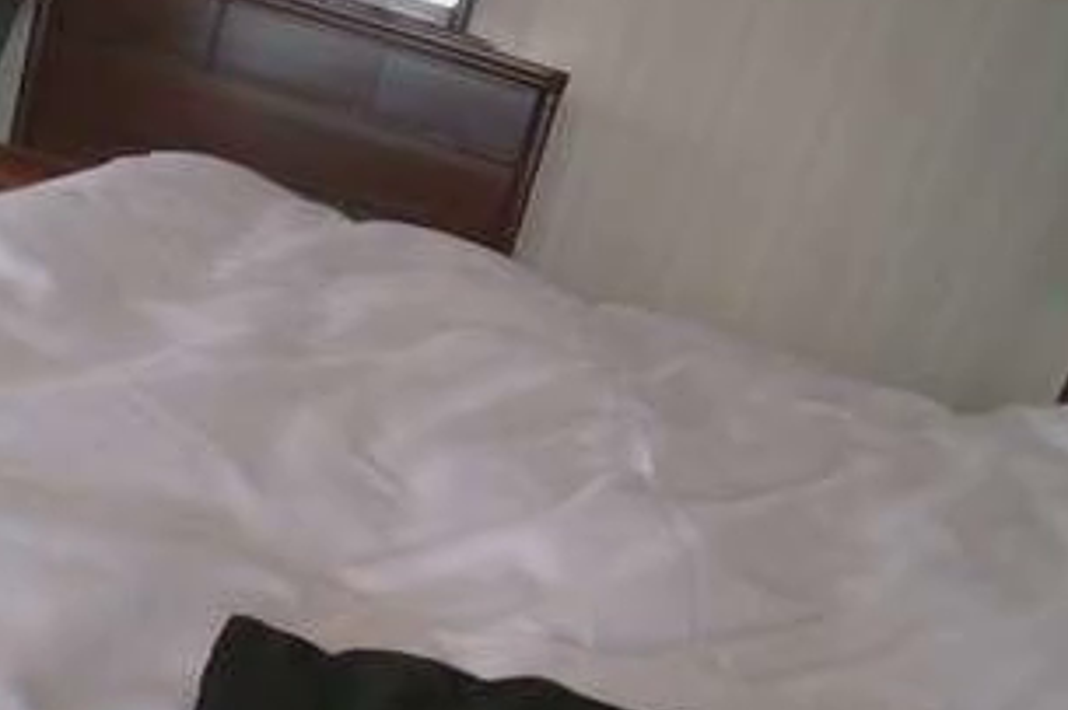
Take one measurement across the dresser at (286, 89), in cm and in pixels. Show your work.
True size: about 115.3 cm
Edges: (32, 35), (545, 145)
Size in pixels = sqrt((545 - 32)^2 + (145 - 35)^2) = 525 px
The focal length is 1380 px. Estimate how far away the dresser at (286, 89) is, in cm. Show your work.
Depth = focal length * true size / size in pixels = 1380 * 115.3 / 525 = 303.1 cm
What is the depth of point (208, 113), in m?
3.045
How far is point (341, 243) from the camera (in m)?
1.323
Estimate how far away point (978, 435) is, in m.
1.416
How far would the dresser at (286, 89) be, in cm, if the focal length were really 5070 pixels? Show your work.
Depth = focal length * true size / size in pixels = 5070 * 115.3 / 525 = 1113.5 cm
